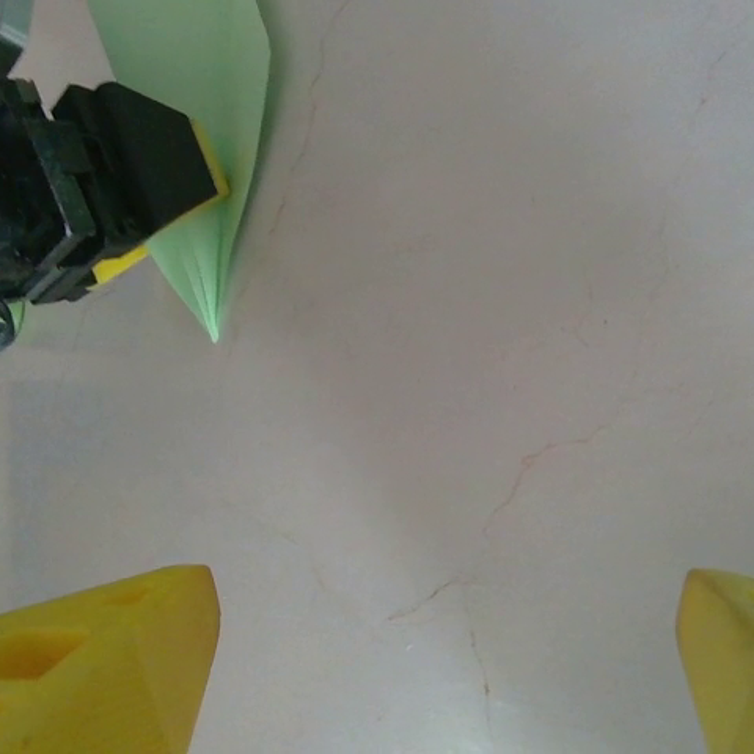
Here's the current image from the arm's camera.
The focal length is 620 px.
The off-center distance of the green sheet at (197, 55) from the gripper centerline is 13.5 cm to the left.
On the wrist cam picture, the green sheet is away from where the fingers aim, vertically, by 7.9 cm up.
The distance between the lens and the green sheet is 32.8 cm.
